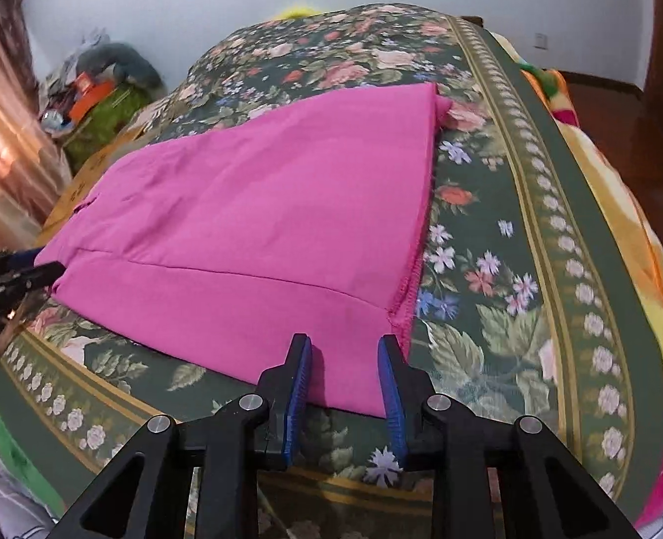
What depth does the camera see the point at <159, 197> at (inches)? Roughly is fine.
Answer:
8 in, roughly.
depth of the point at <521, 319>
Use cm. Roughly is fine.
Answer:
I'd estimate 12 cm.
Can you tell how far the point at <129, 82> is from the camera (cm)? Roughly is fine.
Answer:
That's 123 cm.
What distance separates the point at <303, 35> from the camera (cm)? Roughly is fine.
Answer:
That's 54 cm.
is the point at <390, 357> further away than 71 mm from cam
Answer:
Yes
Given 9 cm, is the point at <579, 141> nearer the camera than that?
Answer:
No
